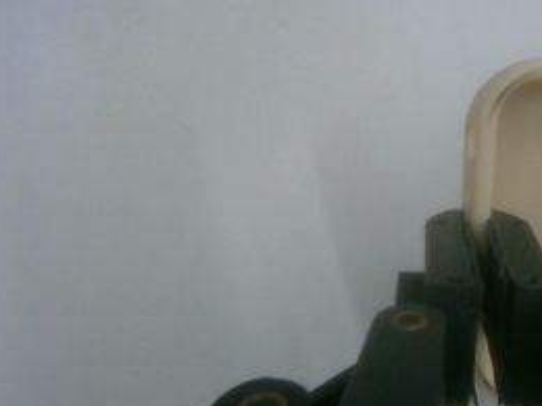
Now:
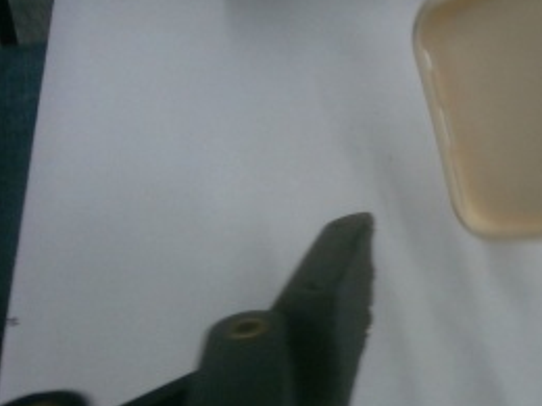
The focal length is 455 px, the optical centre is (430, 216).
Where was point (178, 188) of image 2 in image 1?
[54, 10]
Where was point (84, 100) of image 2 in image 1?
out of view
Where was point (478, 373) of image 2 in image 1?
[377, 195]
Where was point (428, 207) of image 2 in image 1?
[333, 38]
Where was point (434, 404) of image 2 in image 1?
[330, 221]
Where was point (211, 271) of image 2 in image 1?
[95, 93]
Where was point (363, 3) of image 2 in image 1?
out of view
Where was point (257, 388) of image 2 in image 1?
on the gripper
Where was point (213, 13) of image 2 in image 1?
out of view
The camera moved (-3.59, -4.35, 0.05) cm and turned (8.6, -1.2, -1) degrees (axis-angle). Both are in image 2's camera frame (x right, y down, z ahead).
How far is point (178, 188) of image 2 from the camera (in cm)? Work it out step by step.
In image 1: (54, 10)
Lens distortion: small
Without the rotation = (54, 10) rotated by (-8.6, 1.2, 1) degrees = (92, 84)
Parallax in y = 84 − 188 = -104 px
Pixels from centre = 84 − 216 = -132 px
Depth = (focal length × move down − pixels from centre × move ahead) / parallax = (455 × (-4.35) − (-132) × 0.05) / (-104) = (-1979.25 − (-6.6)) / (-104) = -1972.65 / (-104) = 19.0 cm
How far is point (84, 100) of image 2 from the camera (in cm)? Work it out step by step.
In image 1: out of view, so can't triangulate
Depth by eye ≈ 19.5 cm
